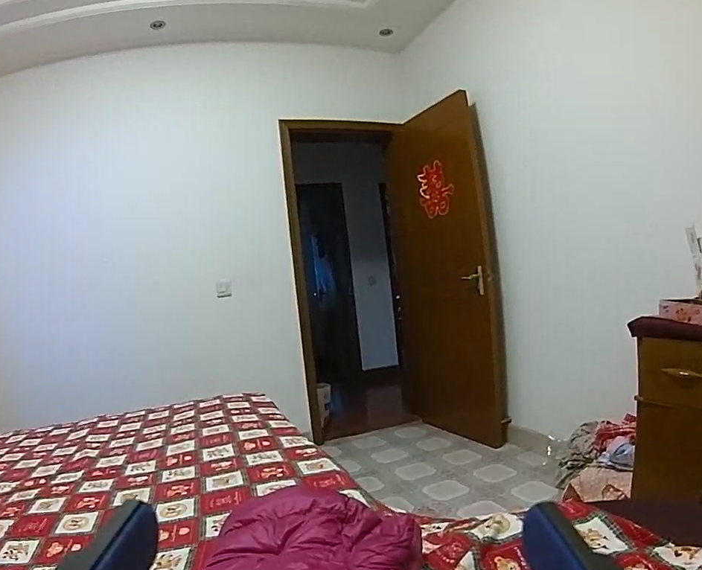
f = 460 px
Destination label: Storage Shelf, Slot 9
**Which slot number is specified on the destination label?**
The destination label specifies slot 9.

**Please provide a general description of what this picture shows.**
The picture shows a bedroom with a red patterned bed cover, a puffy magenta garment between two gripper fingers, an open brown door bearing a red decoration, and a wooden cabinet at the right.

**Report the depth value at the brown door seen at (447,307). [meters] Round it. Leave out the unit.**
2.7

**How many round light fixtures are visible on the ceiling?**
Two light fixtures.

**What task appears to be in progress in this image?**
The gripper appears to be positioned to handle a puffy magenta garment lying on the bed.

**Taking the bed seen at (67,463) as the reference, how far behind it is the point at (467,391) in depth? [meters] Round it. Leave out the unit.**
1.6

